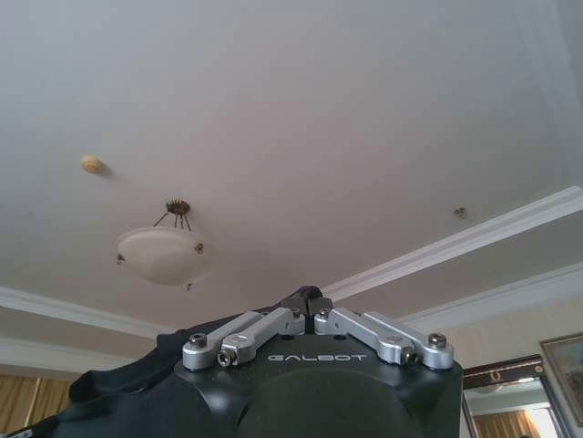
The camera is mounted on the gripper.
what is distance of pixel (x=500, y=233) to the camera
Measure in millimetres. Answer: Approximately 2356 millimetres.
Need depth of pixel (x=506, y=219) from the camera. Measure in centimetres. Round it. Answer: Approximately 233 centimetres.
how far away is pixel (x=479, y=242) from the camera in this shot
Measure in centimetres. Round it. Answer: Approximately 243 centimetres.
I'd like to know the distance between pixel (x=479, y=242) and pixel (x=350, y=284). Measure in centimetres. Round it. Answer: Approximately 108 centimetres.
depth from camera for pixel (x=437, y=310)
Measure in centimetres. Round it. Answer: Approximately 335 centimetres.
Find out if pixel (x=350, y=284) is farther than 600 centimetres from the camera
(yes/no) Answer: No.
